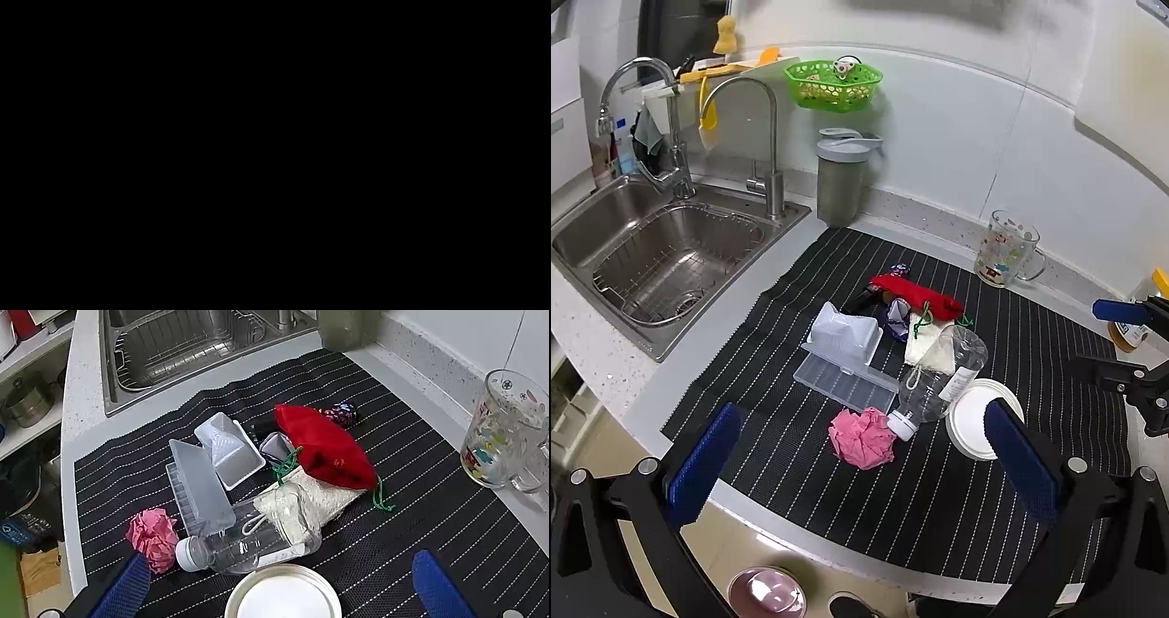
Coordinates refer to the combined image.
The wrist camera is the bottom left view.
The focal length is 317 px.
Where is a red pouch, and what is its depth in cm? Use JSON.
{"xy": [326, 447], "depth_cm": 28.9}
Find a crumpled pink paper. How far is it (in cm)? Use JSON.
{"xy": [152, 532], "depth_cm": 27.8}
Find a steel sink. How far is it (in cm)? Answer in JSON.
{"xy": [181, 334], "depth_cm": 73.2}
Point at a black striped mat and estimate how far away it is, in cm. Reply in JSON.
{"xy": [408, 522], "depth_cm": 29.6}
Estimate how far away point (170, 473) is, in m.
0.35
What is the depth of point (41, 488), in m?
1.07
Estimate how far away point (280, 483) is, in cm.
30.5
